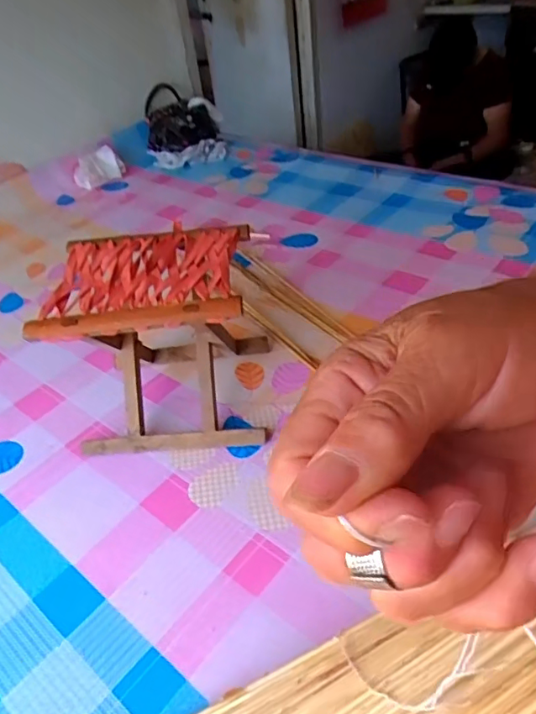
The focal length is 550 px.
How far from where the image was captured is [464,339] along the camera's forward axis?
0.14 metres

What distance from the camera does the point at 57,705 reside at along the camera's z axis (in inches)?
23.12

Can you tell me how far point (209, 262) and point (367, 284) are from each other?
0.45 m

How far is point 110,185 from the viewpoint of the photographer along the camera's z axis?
152.9 cm

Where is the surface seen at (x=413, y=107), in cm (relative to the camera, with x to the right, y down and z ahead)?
(51.7, -88.7, 196.2)

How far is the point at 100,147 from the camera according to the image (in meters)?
1.59

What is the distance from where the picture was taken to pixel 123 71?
1.52m

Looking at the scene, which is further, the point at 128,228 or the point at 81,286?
the point at 128,228

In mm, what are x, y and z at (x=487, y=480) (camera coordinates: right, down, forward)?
(57, 32, 144)

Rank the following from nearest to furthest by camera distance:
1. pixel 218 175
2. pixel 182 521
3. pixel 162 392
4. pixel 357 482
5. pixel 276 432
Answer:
pixel 357 482
pixel 182 521
pixel 276 432
pixel 162 392
pixel 218 175

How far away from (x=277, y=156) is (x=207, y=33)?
1.35 metres

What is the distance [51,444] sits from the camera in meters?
0.88

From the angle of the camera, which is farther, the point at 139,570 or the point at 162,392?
the point at 162,392

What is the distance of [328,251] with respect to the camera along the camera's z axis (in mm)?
1179

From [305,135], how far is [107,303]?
1.94m

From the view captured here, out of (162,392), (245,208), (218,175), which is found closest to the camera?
(162,392)

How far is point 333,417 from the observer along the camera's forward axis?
153 millimetres

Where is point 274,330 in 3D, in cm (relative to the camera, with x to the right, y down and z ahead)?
(1.2, -4.8, 101.3)

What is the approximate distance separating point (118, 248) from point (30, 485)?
0.37m

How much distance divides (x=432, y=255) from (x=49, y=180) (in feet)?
3.64

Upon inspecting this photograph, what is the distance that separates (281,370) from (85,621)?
0.47m

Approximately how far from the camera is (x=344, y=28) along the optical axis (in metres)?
2.18
